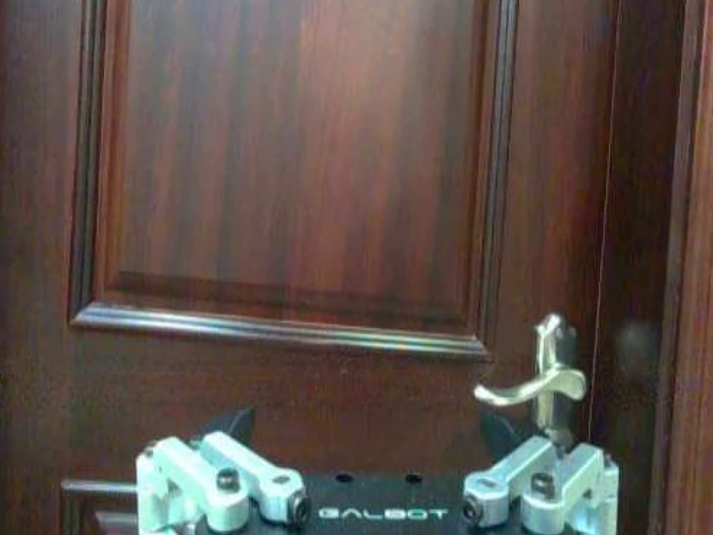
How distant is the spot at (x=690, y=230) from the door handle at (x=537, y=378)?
0.167 meters.
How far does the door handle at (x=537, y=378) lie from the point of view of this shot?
0.482 meters.
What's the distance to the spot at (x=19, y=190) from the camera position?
0.465 meters.
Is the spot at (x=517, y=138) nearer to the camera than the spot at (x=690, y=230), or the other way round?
The spot at (x=690, y=230).
